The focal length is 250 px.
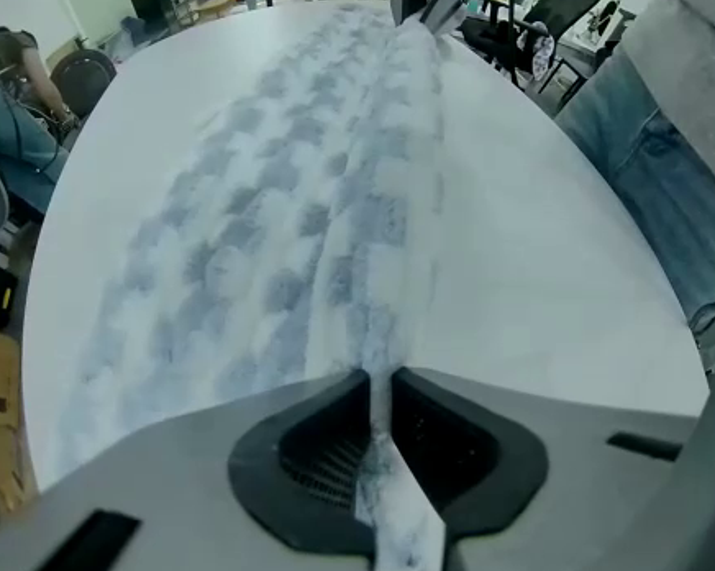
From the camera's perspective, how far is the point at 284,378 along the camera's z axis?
132mm

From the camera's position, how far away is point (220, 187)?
14.7 centimetres

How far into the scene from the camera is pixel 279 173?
0.496 ft

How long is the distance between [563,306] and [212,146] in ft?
0.900

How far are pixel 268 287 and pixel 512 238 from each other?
163 millimetres

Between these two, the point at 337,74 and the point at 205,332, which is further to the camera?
the point at 337,74

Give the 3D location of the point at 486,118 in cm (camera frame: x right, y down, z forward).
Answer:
(12.7, -16.2, 19.1)

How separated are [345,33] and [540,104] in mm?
2396

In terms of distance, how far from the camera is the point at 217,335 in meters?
0.136

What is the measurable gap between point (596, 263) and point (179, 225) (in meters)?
0.310

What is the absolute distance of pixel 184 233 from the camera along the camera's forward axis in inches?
5.58

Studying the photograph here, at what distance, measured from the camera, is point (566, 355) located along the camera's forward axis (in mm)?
128

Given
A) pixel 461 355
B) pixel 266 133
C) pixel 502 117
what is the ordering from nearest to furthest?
pixel 461 355, pixel 266 133, pixel 502 117

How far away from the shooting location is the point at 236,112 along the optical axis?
0.534 ft

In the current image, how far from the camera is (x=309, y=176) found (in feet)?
0.499

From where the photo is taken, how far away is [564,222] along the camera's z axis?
158 mm

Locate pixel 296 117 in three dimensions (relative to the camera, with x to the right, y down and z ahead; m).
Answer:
(-0.051, -0.131, 0.166)

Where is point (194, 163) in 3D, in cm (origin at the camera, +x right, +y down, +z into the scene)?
(-12.0, -8.4, 14.9)

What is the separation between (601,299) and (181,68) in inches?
21.59

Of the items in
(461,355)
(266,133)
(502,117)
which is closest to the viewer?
(461,355)

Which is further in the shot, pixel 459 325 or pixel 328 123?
pixel 328 123

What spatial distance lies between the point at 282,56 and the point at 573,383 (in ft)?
1.281
